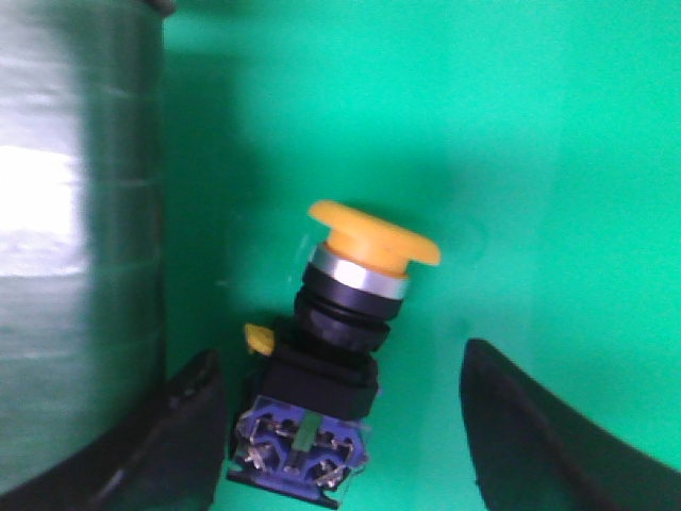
- straight-line distance the surface at (x=636, y=148) to the surface at (x=260, y=219): 13 cm.
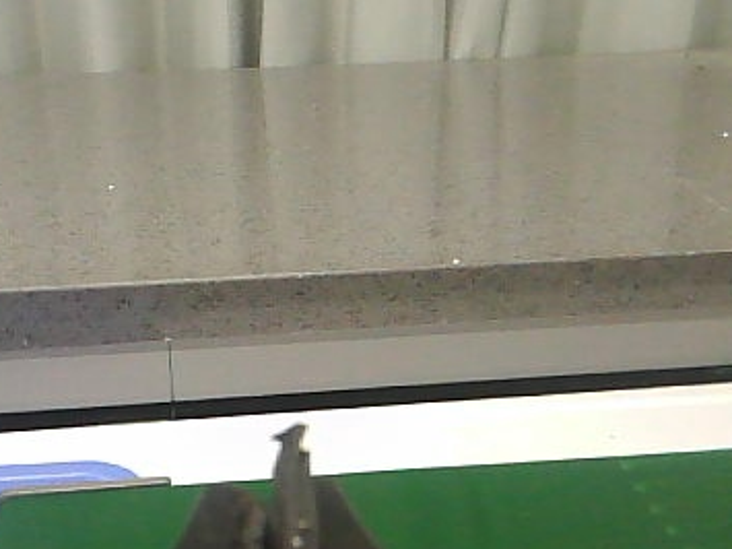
- straight-line distance the surface at (x=240, y=535) to the surface at (x=91, y=60): 107 cm.
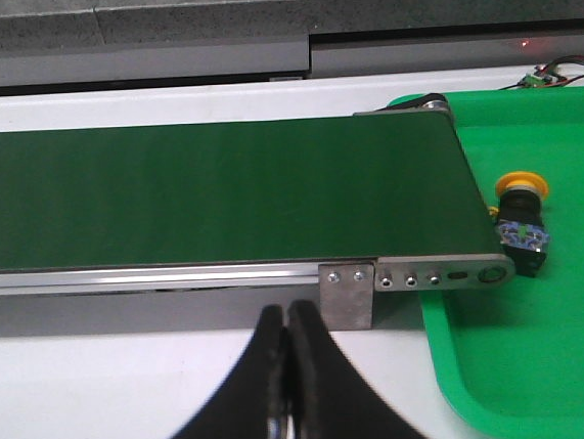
- straight-line distance the surface at (x=57, y=37) to the surface at (x=274, y=359): 55 cm.
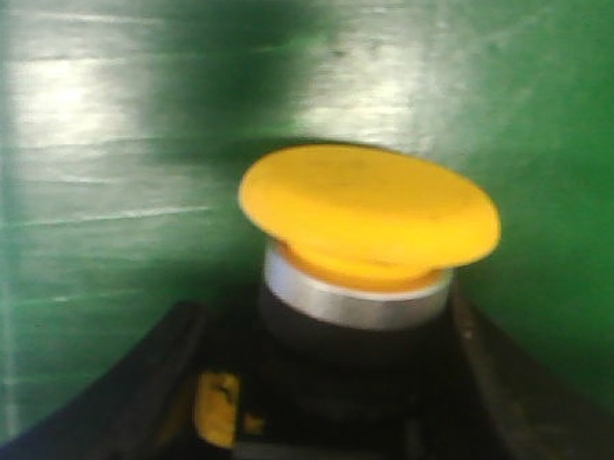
- straight-line distance the surface at (x=522, y=198) to the surface at (x=49, y=328): 10 cm.
